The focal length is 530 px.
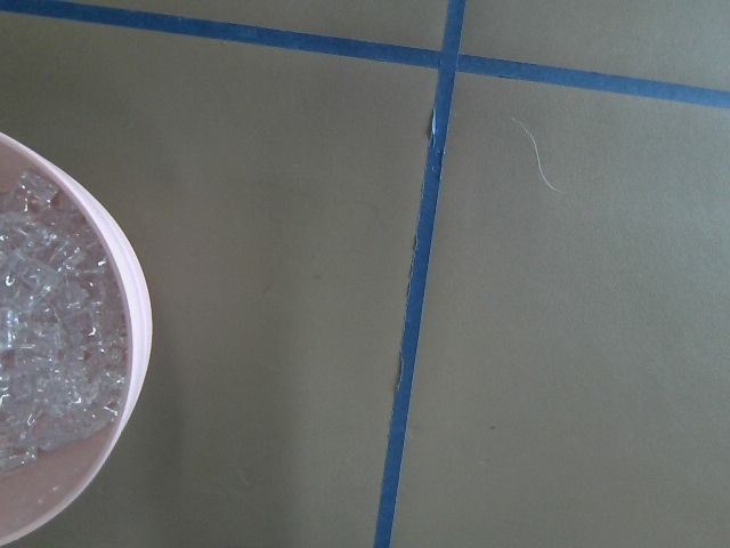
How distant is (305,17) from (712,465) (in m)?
0.377

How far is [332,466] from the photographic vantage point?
0.333 metres

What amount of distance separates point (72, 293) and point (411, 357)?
0.642 feet

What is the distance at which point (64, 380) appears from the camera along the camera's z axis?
0.284 m

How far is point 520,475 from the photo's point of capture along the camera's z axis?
335 millimetres

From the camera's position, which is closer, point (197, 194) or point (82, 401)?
point (82, 401)

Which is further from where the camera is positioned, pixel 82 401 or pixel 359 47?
pixel 359 47

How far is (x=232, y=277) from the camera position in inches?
12.70

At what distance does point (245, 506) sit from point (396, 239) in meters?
0.194

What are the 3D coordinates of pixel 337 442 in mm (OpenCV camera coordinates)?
(-18, 107, 332)

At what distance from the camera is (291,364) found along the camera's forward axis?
32.8 centimetres

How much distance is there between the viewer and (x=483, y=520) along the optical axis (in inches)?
13.29

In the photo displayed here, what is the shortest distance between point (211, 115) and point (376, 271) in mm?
136

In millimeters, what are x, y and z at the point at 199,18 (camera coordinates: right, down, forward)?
(-99, -149, 310)

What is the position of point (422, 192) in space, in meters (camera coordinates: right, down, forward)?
(0.034, -0.048, 0.320)

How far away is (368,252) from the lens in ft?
1.059

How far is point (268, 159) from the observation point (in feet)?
1.040

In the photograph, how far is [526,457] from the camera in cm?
33.4

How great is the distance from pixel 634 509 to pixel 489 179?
0.231m

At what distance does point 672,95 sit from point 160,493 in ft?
1.314

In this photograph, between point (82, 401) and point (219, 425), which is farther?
point (219, 425)
